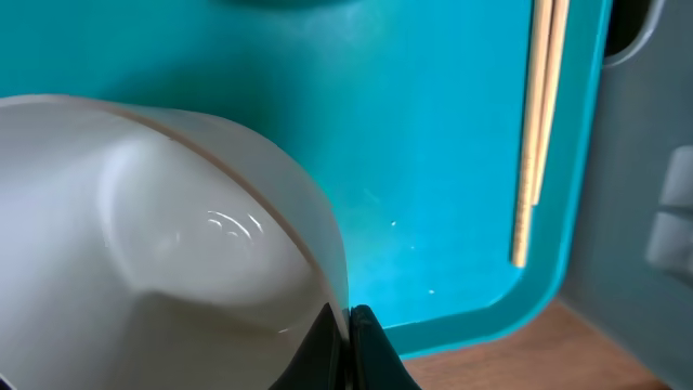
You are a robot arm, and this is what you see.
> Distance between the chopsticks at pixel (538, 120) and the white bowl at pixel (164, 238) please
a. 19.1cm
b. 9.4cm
a.
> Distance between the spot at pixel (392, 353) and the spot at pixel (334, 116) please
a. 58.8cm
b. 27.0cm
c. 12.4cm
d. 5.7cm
c.
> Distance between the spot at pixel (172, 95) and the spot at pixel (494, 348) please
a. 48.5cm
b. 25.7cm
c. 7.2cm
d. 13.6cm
b.
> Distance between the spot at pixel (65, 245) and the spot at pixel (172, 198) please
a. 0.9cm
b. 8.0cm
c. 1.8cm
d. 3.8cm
d.
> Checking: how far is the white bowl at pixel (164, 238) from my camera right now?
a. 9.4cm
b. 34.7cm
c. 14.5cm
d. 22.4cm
c.
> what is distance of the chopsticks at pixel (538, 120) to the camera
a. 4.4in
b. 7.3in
b.
